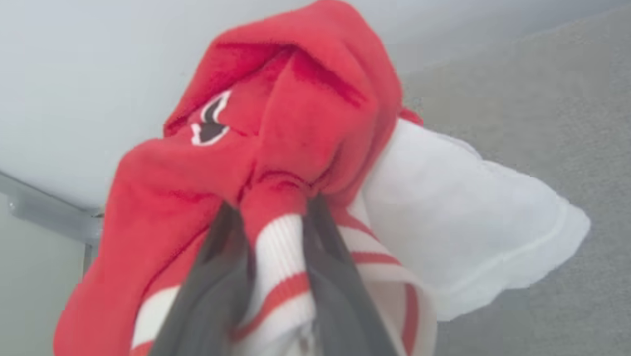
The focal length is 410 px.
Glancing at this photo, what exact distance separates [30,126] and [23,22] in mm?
216

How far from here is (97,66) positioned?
477 mm

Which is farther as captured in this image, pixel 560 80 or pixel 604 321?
pixel 560 80

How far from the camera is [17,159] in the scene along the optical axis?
635 millimetres

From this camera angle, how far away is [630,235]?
0.800ft

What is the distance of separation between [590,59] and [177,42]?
0.40m

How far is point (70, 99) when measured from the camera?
1.726 feet

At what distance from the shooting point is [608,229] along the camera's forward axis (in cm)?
24.8

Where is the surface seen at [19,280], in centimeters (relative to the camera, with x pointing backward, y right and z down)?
(-61.3, -47.5, 16.5)

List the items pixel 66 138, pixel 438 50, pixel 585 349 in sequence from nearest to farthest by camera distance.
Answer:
pixel 585 349 → pixel 438 50 → pixel 66 138

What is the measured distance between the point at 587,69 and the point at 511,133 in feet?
0.26

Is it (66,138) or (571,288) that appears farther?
(66,138)

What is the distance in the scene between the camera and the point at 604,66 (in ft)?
1.00

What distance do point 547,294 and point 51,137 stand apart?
0.66 m

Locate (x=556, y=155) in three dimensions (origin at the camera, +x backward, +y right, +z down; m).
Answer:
(-0.279, 0.161, -0.015)

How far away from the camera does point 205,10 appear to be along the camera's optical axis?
0.42 meters

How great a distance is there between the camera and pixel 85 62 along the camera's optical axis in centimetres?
47.1

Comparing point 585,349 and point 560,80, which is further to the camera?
point 560,80

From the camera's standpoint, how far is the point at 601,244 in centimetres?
24.6

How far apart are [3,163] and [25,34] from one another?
324mm

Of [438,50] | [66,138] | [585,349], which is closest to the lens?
[585,349]

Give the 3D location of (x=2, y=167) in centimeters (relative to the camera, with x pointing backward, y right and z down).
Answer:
(-64.1, -52.9, -1.7)

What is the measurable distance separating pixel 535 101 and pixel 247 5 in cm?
28.6
